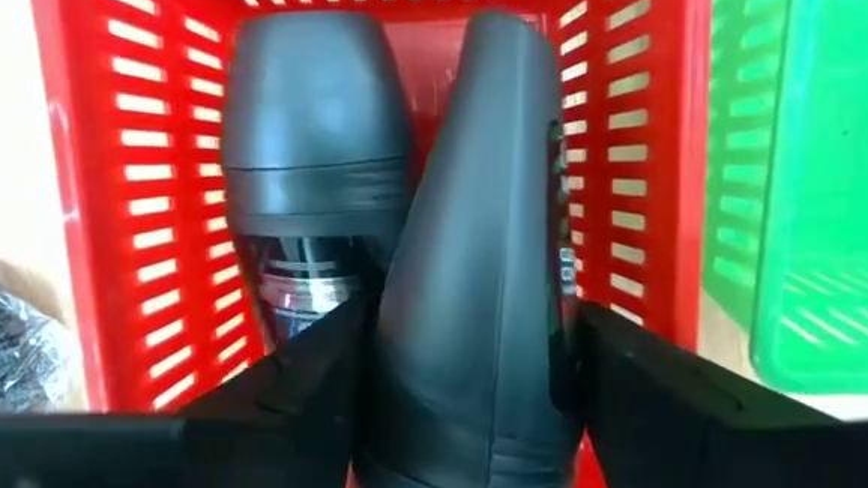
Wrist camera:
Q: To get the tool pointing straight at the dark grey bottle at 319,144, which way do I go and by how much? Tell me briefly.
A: It needs 3.0 cm left and 3.8 cm up.
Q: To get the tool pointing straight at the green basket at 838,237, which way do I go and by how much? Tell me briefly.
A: It needs 11.3 cm right and 0.4 cm up.
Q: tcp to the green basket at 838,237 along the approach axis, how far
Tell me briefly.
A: 3.8 cm ahead.
